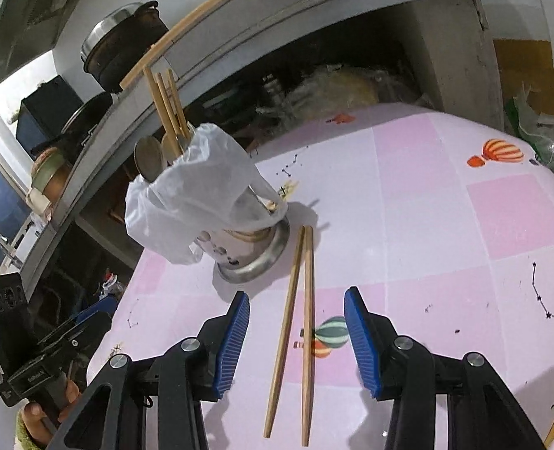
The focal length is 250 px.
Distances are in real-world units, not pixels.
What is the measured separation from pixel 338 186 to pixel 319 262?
0.384 ft

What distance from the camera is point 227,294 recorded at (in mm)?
313

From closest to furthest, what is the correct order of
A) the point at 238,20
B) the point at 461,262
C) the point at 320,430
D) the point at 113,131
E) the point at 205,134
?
the point at 320,430 < the point at 461,262 < the point at 205,134 < the point at 238,20 < the point at 113,131

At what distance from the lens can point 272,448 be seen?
0.510 feet

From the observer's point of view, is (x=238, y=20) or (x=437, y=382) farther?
(x=238, y=20)

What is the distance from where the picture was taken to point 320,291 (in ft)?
0.802

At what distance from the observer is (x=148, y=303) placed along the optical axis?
0.409 meters

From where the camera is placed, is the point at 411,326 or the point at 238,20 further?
the point at 238,20

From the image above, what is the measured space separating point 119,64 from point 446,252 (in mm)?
812

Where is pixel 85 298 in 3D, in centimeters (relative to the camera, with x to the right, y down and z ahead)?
(-121.5, 44.3, 120.3)

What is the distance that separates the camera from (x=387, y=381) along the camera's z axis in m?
0.061

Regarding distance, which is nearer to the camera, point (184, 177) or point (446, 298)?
point (446, 298)

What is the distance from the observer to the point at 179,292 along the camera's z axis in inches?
14.78

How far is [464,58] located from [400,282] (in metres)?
0.380

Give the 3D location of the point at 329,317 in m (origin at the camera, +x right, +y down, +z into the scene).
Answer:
(0.048, 0.085, 0.219)

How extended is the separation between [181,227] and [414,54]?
0.528m

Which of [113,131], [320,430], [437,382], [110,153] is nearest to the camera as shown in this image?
[437,382]

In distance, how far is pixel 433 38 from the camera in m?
0.256

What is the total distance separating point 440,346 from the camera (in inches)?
5.79

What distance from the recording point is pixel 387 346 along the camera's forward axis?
0.073m

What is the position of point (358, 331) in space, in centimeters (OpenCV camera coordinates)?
(3.1, 4.2, 8.9)

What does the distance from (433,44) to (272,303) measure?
1.457ft

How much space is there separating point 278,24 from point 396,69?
402mm
